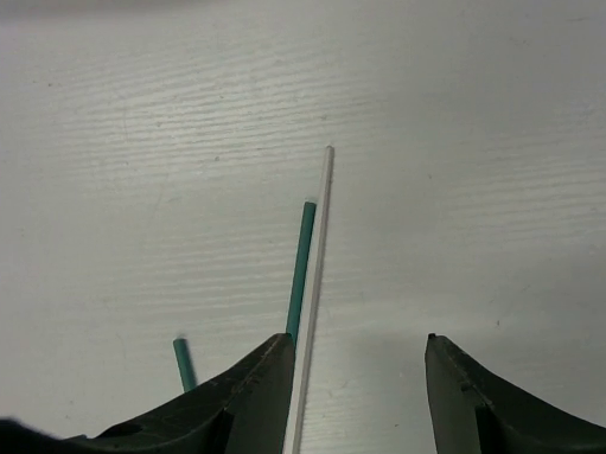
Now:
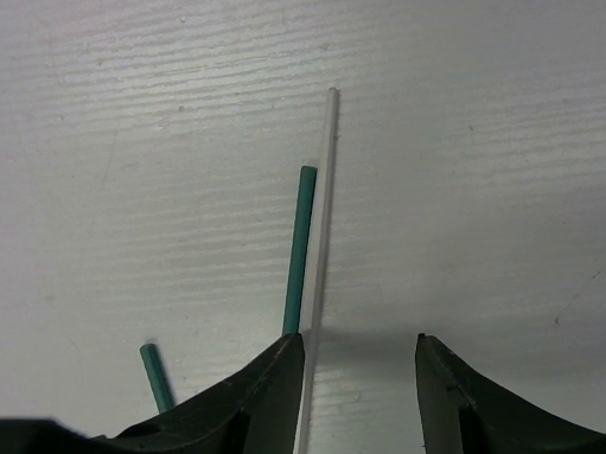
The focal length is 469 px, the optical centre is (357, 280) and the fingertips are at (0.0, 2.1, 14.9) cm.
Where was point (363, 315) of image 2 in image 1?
[349, 317]
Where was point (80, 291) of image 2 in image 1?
[128, 295]
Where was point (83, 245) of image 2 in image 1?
[134, 259]
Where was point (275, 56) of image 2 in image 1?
[288, 123]
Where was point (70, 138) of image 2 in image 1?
[131, 178]
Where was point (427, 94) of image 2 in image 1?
[398, 152]
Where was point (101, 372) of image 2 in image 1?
[140, 361]
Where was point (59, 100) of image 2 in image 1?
[126, 150]
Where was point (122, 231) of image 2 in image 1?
[166, 249]
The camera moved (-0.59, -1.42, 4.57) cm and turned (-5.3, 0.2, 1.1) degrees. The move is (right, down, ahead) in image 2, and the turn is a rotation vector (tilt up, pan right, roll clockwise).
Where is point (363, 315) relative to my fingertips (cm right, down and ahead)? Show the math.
Same point in image 1: (349, 317)
Lens distortion: small
With the camera's turn undone = (349, 317) rotated by (5.3, -0.2, -1.1) degrees = (348, 274)
Disparity in y = 274 − 315 = -41 px
Pixels from centre = 274 − 280 = -6 px
Depth = (focal length × move down − pixels from centre × move ahead) / disparity = (469 × (-1.42) − (-6) × 4.57) / (-41) = (-665.98 − (-27.42)) / (-41) = -638.56 / (-41) = 15.6 cm
Right of the camera = (x − centre x) × depth / focal length = (363 − 357) × 15.6 / 469 = 0.2 cm
Down from the camera = (y − centre y) × depth / focal length = (315 − 280) × 15.6 / 469 = 1.2 cm
Offset = (right, down, depth) − fingertips = (0.2, 1.2, 15.6) − (0.0, 2.1, 14.9) = (0.2, -0.9, 0.7) cm
Would the fingertips close on that exact spot? maybe
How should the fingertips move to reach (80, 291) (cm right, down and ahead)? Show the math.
Same point in image 1: (128, 295)
Lens distortion: small
With the camera's turn undone = (128, 295) rotated by (5.3, -0.2, -1.1) degrees = (126, 256)
Disparity in x = 126 − 80 = 46 px
Pixels from centre = 126 − 357 = -231 px
Depth = (focal length × move right − pixels from centre × move ahead) / disparity = (469 × (-0.59) − (-231) × 4.57) / 46 = (-276.71 − (-1055.67)) / 46 = 778.96 / 46 = 16.9 cm
Right of the camera ≈ -10.1 cm
Down from the camera ≈ 0.4 cm
Offset = (right, down, depth) − fingertips = (-10.1, 0.4, 16.9) − (0.0, 2.1, 14.9) = (-10.1, -1.7, 2.0) cm
Would the fingertips close on that exact spot? no
